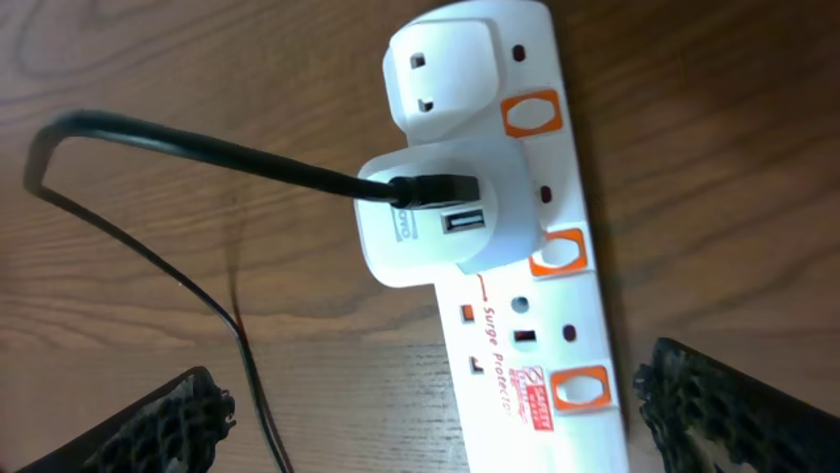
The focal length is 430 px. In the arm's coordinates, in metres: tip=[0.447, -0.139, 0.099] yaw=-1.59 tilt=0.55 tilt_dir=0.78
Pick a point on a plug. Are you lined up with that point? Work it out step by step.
Plug: at (427, 245)
Spot straight below the gripper: (502, 310)
Error right in the picture ≈ -0.020 m
Error up in the picture ≈ 0.028 m
Picture right, in the arm's axes = (cos(yaw), sin(yaw)) = (cos(-1.59), sin(-1.59)) = (-0.019, -1.000)
Picture up, in the arm's axes = (-sin(yaw), cos(yaw)) = (1.000, -0.019)
Move = error right · picture right + error up · picture up = -0.020 · (-0.019, -1.000) + 0.028 · (1.000, -0.019) = (0.028, 0.019) m
Target = tip + move = (0.447, -0.139) + (0.028, 0.019) = (0.475, -0.120) m
Length of the move = √(0.028² + 0.019²) = 0.034 m
Lined up (within 0.02 m)? 0.034 ≥ 0.02, so no
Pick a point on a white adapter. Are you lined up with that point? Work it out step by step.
White adapter: at (470, 65)
Spot straight below the gripper: (502, 310)
Error right in the picture ≈ -0.012 m
Error up in the picture ≈ 0.097 m
Picture right, in the arm's axes = (cos(yaw), sin(yaw)) = (cos(-1.59), sin(-1.59)) = (-0.019, -1.000)
Picture up, in the arm's axes = (-sin(yaw), cos(yaw)) = (1.000, -0.019)
Move = error right · picture right + error up · picture up = -0.012 · (-0.019, -1.000) + 0.097 · (1.000, -0.019) = (0.097, 0.010) m
Target = tip + move = (0.447, -0.139) + (0.097, 0.010) = (0.544, -0.129) m
Length of the move = √(0.097² + 0.010²) = 0.098 m
Lined up (within 0.02 m)? 0.098 ≥ 0.02, so no
